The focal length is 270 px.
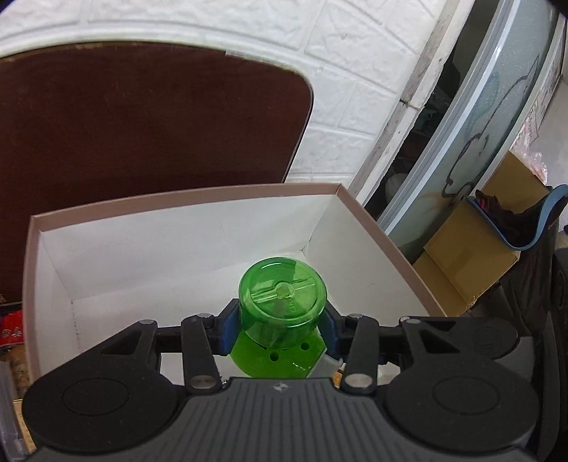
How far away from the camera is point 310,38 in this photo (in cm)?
19.4

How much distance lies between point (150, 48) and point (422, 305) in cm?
29.5

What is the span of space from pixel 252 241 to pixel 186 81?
0.180 meters

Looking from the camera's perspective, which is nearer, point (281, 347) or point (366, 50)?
point (281, 347)

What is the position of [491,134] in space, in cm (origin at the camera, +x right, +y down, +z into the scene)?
(69.8, -35.2, 61.0)

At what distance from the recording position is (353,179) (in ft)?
1.371

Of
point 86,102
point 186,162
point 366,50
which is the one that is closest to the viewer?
point 86,102

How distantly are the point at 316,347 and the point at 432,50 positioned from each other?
1.305 ft

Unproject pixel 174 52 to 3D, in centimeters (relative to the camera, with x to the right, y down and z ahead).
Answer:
(-6.3, -11.2, 11.9)

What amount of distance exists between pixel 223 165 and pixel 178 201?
4.7cm

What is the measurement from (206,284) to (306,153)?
0.641 feet

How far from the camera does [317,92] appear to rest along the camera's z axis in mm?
251

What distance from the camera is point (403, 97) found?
0.315 metres

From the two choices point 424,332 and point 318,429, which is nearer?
point 318,429

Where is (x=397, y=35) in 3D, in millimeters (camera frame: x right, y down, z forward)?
(144, -253, 226)

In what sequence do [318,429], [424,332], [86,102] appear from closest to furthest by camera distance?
[318,429]
[424,332]
[86,102]

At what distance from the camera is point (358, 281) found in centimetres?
28.6

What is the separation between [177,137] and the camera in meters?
0.164

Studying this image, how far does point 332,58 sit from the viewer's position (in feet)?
0.729

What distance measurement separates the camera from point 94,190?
15.4cm

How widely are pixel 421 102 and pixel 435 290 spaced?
2.764 ft

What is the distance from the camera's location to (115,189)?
165 millimetres

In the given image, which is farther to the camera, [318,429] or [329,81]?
[329,81]
